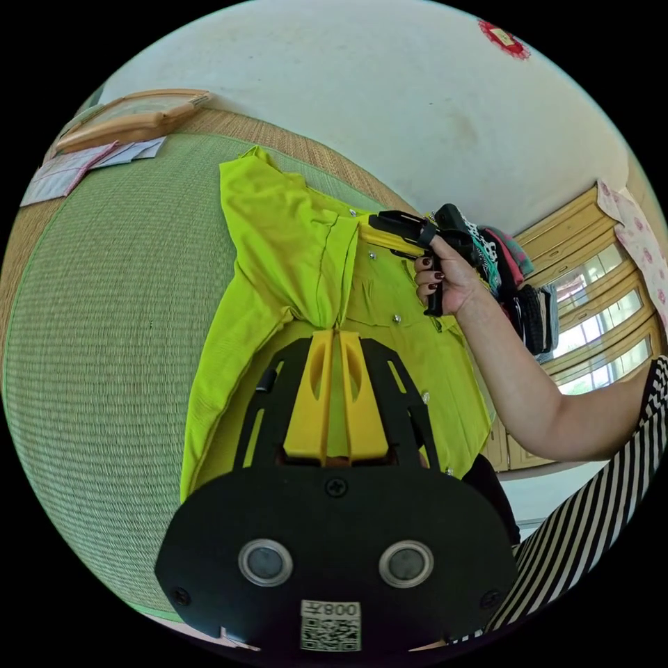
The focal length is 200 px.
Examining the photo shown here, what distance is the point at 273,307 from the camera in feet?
0.586

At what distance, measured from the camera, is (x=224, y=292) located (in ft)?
0.534

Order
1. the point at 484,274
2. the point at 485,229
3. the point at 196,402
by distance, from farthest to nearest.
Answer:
the point at 485,229
the point at 484,274
the point at 196,402

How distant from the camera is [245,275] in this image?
0.173 meters

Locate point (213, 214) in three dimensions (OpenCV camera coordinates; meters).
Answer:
(-0.146, -0.149, 0.177)

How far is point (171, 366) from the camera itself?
0.117 meters

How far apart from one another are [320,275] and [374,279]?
0.138 metres

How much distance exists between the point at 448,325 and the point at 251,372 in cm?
42.7

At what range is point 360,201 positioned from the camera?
0.422 meters

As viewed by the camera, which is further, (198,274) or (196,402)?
(198,274)

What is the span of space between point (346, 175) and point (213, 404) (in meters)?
0.640

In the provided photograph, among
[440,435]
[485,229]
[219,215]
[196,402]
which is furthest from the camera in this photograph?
[485,229]

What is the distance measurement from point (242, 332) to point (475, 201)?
1.289 metres

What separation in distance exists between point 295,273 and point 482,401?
1.728 feet

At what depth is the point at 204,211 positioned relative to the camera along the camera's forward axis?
17.1 cm

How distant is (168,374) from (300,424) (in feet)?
0.395

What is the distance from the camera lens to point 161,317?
12.1 cm

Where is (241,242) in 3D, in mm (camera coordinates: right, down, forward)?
(-97, -100, 173)

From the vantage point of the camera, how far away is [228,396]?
12.9 cm

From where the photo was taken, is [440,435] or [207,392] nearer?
[207,392]

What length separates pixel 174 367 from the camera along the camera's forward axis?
0.118 meters

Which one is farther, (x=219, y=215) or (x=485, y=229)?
(x=485, y=229)

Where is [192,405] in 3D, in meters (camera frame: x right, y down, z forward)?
(-0.102, 0.046, 0.112)
